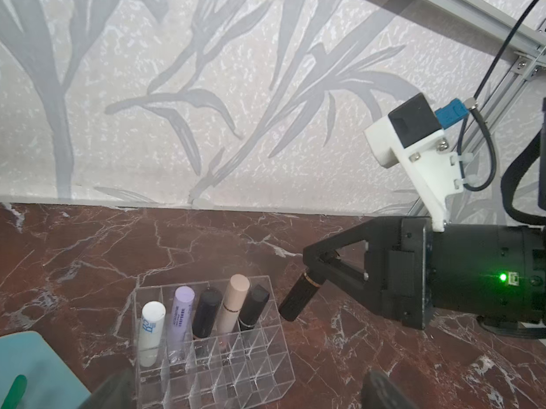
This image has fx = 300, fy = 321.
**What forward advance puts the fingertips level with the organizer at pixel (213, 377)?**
That'd be 0.138 meters.

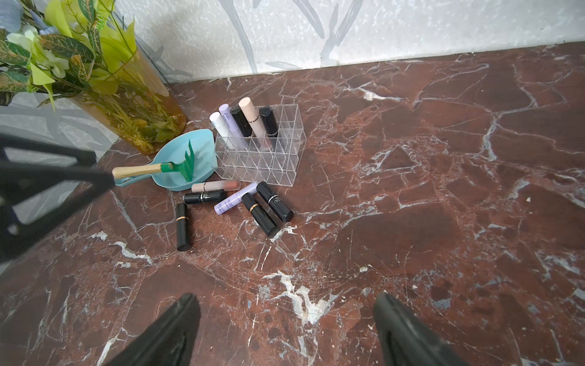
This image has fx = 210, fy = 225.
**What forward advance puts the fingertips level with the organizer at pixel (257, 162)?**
That'd be 0.278 meters.

